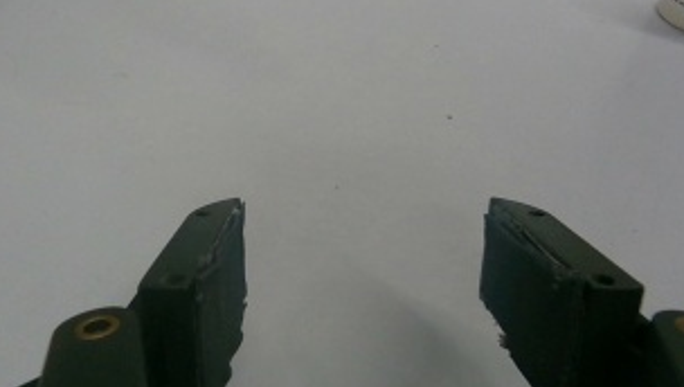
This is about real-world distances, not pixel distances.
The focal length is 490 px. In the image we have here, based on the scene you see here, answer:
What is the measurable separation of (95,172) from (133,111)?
27 millimetres

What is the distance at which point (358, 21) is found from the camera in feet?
0.668

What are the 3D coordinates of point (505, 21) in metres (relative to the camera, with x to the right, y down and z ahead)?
(0.068, -0.072, 0.210)

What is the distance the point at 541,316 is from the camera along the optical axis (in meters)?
0.078

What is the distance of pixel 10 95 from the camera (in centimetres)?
16.5

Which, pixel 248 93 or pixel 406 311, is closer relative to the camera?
pixel 406 311

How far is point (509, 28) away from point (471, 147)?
2.90 inches

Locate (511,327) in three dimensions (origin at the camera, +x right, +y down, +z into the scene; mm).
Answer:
(30, 24, 88)

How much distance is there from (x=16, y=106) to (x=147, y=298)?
137 millimetres

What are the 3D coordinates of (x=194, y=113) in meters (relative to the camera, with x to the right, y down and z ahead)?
(-0.050, -0.027, 0.165)

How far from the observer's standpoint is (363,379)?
115 mm

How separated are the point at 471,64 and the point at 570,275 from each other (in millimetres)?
136

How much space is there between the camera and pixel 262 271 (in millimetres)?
131

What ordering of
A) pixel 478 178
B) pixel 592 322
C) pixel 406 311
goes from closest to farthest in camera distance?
pixel 592 322
pixel 406 311
pixel 478 178

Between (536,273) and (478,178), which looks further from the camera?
(478,178)

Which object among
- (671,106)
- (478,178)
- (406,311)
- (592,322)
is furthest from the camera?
(671,106)

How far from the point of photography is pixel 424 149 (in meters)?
0.162

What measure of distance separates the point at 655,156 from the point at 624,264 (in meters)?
0.049

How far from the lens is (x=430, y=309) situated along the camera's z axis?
127 millimetres

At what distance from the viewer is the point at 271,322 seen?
12.2cm

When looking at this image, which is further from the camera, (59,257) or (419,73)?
(419,73)

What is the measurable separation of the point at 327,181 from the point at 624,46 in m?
0.142

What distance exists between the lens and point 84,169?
14.8 cm
